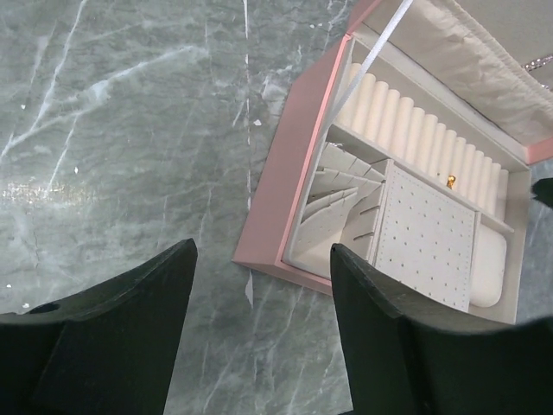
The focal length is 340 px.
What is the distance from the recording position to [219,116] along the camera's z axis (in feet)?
0.900

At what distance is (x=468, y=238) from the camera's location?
0.909 feet

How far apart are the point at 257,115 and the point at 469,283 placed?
22.2 centimetres

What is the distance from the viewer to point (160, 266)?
0.111m

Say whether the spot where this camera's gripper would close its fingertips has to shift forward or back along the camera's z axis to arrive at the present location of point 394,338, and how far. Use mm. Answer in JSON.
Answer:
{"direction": "back", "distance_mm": 78}

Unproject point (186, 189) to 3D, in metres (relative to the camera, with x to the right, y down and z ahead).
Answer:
(-0.068, -0.015, 0.257)

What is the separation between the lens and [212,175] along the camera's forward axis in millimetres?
267

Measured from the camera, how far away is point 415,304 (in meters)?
0.081

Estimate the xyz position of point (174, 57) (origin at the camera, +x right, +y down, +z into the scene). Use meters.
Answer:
(-0.078, -0.119, 0.263)

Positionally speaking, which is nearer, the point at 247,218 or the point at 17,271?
the point at 17,271

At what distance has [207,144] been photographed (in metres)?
0.267

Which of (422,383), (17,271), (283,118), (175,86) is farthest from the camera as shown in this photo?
(283,118)

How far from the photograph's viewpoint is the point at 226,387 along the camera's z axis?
0.255 m

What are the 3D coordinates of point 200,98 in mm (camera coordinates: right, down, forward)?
(-60, -88, 268)

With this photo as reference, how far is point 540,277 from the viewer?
0.457 meters

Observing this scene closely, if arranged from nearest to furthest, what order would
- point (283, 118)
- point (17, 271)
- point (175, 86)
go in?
1. point (17, 271)
2. point (175, 86)
3. point (283, 118)

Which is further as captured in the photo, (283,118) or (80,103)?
(283,118)

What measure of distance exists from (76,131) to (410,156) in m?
0.247

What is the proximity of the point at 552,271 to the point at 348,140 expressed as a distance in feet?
1.427

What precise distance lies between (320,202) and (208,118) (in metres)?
0.117

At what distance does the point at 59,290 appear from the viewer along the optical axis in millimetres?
214

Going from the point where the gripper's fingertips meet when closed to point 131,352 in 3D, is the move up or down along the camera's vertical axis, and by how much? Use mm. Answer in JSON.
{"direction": "down", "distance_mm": 20}

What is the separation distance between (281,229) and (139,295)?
12.4 centimetres

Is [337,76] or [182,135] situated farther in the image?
[182,135]

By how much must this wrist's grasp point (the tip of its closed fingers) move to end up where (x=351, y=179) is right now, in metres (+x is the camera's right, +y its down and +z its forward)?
(0.058, -0.038, 0.083)

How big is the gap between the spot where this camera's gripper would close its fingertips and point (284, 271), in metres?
0.063

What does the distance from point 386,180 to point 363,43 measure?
9.8 cm
